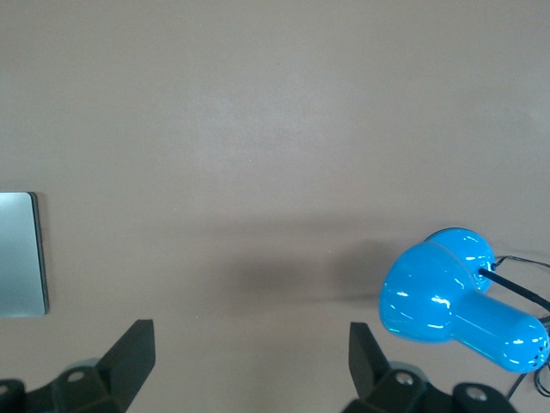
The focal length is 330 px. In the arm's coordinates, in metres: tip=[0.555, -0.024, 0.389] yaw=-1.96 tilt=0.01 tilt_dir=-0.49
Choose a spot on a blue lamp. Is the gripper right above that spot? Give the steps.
Blue lamp: pixel (434, 301)
Where the gripper would land: (268, 219)
Offset right in the image ≈ 0.171 m
Offset up in the image ≈ -0.053 m
Image right, in the arm's axes = (cos(yaw), sin(yaw)) = (cos(-1.96), sin(-1.96)) = (-0.379, -0.925)
Image up, in the arm's axes = (-sin(yaw), cos(yaw)) = (0.925, -0.379)
Move = offset right × image right + offset up × image up = 0.171 × (-0.379, -0.925) + (-0.053) × (0.925, -0.379) = (-0.114, -0.138) m
Goal = tip + move = (0.555, -0.024) + (-0.114, -0.138) = (0.441, -0.162) m
Length of the move = √((-0.114)² + (-0.138)²) = 0.179 m
Lined up (within 0.02 m)? 0.179 ≥ 0.02, so no
